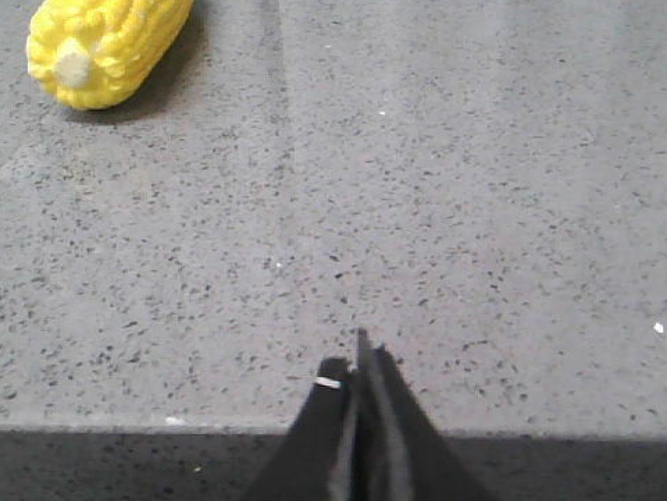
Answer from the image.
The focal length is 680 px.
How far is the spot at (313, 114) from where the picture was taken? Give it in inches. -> 11.6 in
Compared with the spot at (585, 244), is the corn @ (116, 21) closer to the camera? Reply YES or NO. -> NO
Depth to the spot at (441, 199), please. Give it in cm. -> 24.1 cm
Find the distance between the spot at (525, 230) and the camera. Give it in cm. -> 22.5 cm
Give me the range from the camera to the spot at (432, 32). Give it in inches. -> 14.3 in
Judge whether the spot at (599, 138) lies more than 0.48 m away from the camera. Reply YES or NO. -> NO
